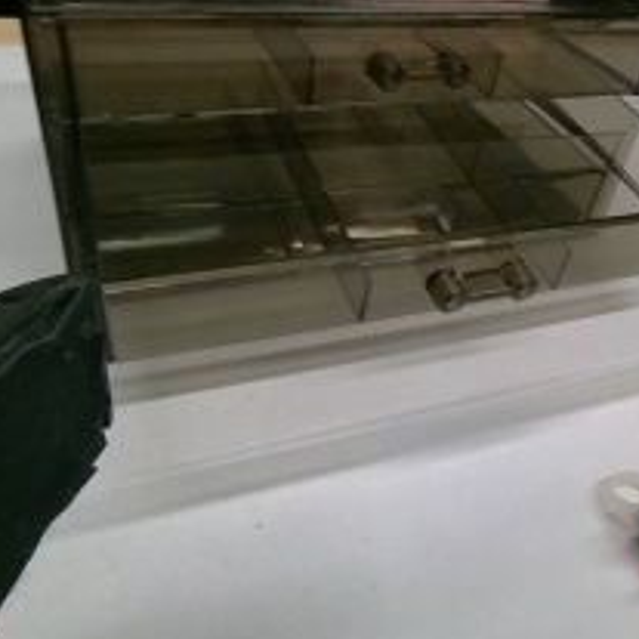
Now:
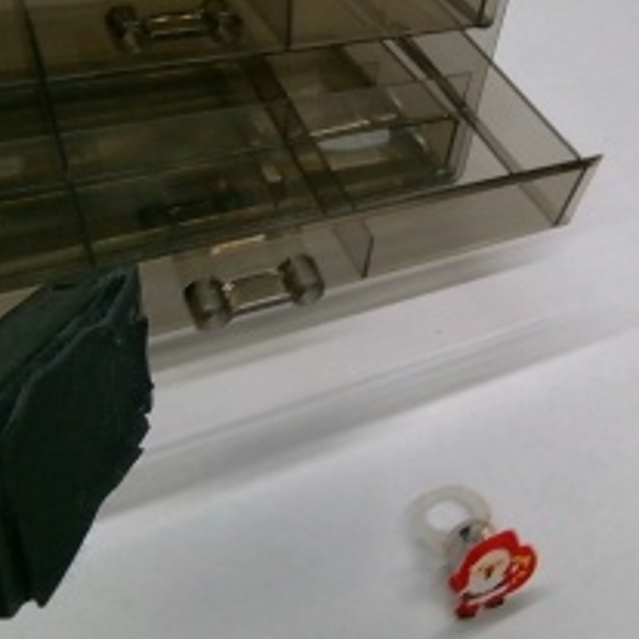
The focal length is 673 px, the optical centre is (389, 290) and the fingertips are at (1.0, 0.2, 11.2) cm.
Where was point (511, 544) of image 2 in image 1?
out of view
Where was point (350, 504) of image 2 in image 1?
[544, 480]
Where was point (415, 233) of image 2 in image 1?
[591, 255]
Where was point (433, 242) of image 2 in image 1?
[602, 266]
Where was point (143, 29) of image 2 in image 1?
[399, 69]
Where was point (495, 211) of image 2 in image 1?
out of view
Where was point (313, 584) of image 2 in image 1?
[521, 542]
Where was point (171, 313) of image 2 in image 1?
[407, 298]
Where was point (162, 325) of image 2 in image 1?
[396, 309]
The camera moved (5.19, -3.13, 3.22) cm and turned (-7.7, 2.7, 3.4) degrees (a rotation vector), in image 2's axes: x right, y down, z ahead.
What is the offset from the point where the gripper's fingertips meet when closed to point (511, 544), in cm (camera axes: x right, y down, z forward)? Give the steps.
Match in image 1: out of view, so can't triangulate
Depth by eye ~ 16.2 cm
Right of the camera = (x - centre x) * depth / focal length = (511 - 389) * 16.2 / 673 = 2.9 cm
Down from the camera = (y - centre y) * depth / focal length = (544 - 290) * 16.2 / 673 = 6.1 cm
From the fingertips = (right, down, depth) - fingertips = (2.9, 6.1, 16.2) - (1.0, 0.2, 11.2) = (1.9, 5.9, 5.0) cm
Between the fingers? no
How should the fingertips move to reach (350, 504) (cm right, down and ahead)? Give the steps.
Match in image 1: (544, 480)
Lens distortion: small
Corrected for the turn = (544, 480) rotated by (7.7, -2.7, -3.4) degrees = (515, 376)
Shift in x = 515 - 350 = 165 px
Pixels from centre = 515 - 389 = 126 px
Depth = (focal length * move right - pixels from centre * move ahead) / shift = (673 * 5.19 - 126 * 3.22) / 165 = (3492.87 - 405.72) / 165 = 3087.15 / 165 = 18.7 cm
Right of the camera = (x - centre x) * depth / focal length = (350 - 389) * 18.7 / 673 = -1.1 cm
Down from the camera = (y - centre y) * depth / focal length = (504 - 290) * 18.7 / 673 = 5.9 cm
From the fingertips = (right, down, depth) - fingertips = (-1.1, 5.9, 18.7) - (1.0, 0.2, 11.2) = (-2.1, 5.7, 7.5) cm
Between the fingers? no
